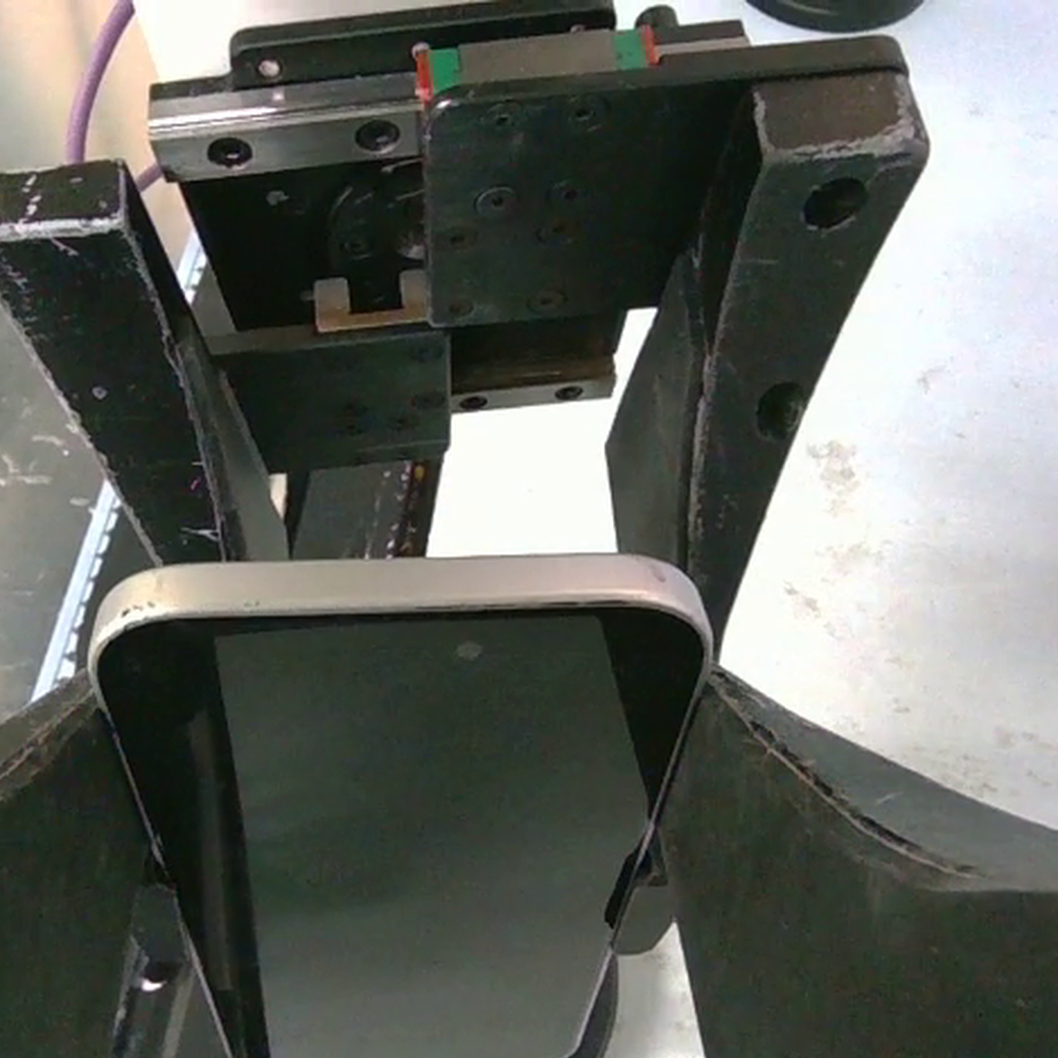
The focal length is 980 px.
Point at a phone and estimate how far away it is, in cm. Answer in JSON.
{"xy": [400, 723], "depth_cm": 11.4}
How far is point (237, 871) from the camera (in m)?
0.133
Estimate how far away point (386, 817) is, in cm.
12.7
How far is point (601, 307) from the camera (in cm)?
15.9
